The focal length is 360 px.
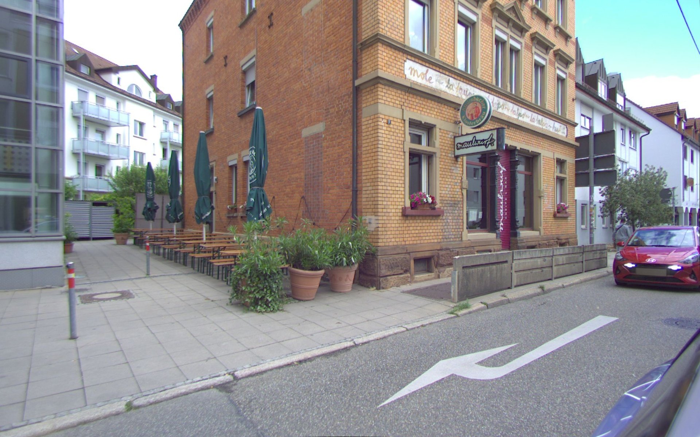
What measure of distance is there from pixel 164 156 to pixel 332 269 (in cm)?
4263

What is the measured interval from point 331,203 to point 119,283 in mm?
5030

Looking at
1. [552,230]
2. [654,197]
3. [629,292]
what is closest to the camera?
[629,292]

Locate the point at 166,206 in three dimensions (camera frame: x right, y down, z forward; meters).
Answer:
(-6.44, -0.27, 13.00)

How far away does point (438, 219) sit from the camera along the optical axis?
894 cm

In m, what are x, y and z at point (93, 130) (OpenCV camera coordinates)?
(-23.34, -7.46, 33.59)

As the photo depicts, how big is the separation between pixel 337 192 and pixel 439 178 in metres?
2.55

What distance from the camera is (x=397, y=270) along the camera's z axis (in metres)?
7.85

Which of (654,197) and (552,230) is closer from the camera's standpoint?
(552,230)

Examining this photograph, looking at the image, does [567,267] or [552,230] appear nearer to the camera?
[567,267]

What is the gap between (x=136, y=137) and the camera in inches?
1494

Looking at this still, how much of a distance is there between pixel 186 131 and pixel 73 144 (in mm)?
19745

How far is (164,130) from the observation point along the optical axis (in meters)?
41.4

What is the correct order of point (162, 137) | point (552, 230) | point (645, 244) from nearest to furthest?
point (645, 244) → point (552, 230) → point (162, 137)

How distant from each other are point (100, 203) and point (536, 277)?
83.8 feet

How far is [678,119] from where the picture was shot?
34.0 meters

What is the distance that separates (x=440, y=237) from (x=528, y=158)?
6.30 meters

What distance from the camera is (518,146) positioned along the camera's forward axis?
37.8 feet

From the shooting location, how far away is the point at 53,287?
7.42 m

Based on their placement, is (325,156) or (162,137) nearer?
(325,156)

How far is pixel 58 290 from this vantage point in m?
7.28

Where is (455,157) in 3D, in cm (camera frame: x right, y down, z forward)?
(287, -142, 938)

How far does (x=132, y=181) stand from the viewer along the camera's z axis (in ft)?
79.9
